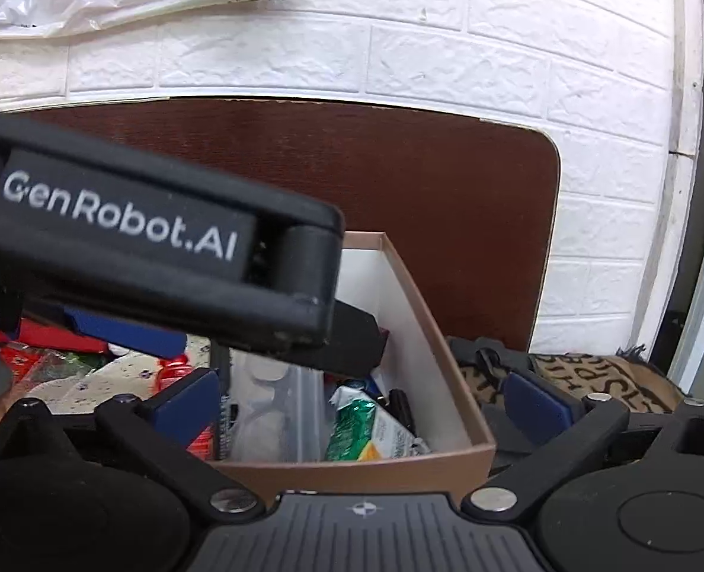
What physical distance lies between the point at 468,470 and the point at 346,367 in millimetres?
68

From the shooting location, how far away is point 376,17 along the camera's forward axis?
0.355 meters

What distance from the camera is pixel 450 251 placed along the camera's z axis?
39.5cm

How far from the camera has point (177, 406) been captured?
0.103 metres

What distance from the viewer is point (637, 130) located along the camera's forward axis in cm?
42.2

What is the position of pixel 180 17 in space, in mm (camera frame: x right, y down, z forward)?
(-160, -244, 331)

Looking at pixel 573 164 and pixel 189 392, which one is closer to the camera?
pixel 189 392

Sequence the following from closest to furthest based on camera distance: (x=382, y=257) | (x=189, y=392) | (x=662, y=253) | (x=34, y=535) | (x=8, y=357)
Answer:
(x=34, y=535)
(x=189, y=392)
(x=8, y=357)
(x=382, y=257)
(x=662, y=253)

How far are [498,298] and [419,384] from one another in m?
0.206

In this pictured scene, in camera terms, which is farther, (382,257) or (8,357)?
(382,257)

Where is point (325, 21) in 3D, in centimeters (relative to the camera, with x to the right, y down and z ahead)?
(-2.6, -24.0, 35.1)

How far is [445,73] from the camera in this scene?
0.381 m

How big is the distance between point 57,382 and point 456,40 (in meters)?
0.430

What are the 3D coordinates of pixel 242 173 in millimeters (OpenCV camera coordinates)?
(-93, -93, 356)

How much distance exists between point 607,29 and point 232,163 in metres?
0.432

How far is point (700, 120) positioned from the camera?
1.325 feet

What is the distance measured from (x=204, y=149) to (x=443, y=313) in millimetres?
263

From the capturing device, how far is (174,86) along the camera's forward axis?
0.354m

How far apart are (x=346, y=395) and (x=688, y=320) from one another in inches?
22.82

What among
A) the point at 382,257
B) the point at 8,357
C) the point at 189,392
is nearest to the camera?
the point at 189,392

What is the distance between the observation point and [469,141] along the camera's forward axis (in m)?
0.365

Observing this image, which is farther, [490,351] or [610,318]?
[610,318]

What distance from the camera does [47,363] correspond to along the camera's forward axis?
0.756 feet
